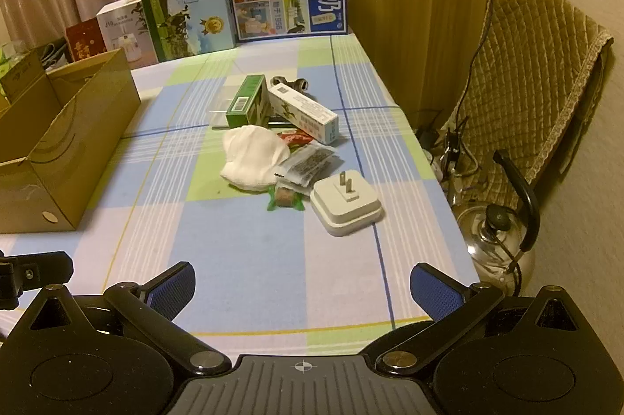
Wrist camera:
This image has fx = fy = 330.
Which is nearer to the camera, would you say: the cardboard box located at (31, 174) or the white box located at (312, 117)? cardboard box
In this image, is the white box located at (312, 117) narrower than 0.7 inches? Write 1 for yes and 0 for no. 0
